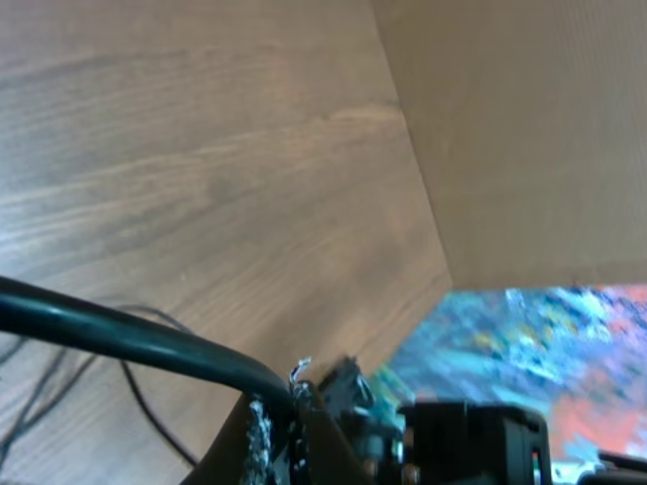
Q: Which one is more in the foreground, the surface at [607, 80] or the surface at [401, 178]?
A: the surface at [607, 80]
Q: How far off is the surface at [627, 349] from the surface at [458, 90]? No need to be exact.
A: about 0.58 m
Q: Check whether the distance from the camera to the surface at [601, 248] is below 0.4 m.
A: no
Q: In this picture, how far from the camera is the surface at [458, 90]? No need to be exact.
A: about 0.86 m
